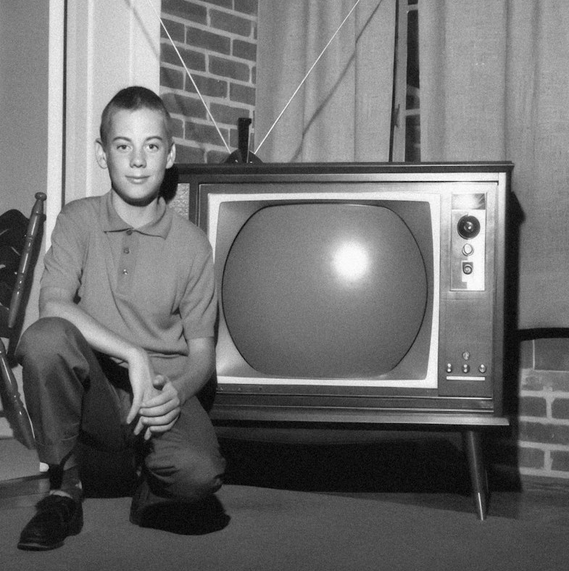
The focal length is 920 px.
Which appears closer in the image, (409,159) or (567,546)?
(567,546)

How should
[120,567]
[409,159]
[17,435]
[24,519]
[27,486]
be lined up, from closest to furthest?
[120,567] < [24,519] < [27,486] < [409,159] < [17,435]

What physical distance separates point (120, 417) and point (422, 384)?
535mm

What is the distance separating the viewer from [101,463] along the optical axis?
214cm

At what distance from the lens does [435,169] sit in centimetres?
164

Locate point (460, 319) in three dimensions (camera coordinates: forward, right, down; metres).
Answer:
(1.63, 0.31, 0.06)

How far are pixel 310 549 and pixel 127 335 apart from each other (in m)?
0.49

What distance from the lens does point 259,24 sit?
2437 mm

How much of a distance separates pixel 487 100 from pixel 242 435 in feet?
3.07

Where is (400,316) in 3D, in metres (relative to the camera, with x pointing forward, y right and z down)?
(1.68, 0.21, 0.06)

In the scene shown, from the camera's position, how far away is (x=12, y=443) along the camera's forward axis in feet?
9.60

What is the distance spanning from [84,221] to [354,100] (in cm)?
88

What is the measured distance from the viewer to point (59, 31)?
2.16 m

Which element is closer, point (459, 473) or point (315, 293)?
point (315, 293)

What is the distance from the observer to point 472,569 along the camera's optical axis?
52.5 inches

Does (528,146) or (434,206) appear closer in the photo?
(434,206)

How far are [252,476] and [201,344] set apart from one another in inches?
25.8

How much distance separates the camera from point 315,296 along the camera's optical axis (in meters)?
1.71

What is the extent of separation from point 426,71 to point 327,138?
0.97 feet

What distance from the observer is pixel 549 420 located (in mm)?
2104

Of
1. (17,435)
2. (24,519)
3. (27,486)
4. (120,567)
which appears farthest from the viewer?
(17,435)

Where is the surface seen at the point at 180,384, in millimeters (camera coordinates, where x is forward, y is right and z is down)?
(1543, -175, 167)

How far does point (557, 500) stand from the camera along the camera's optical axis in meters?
1.94
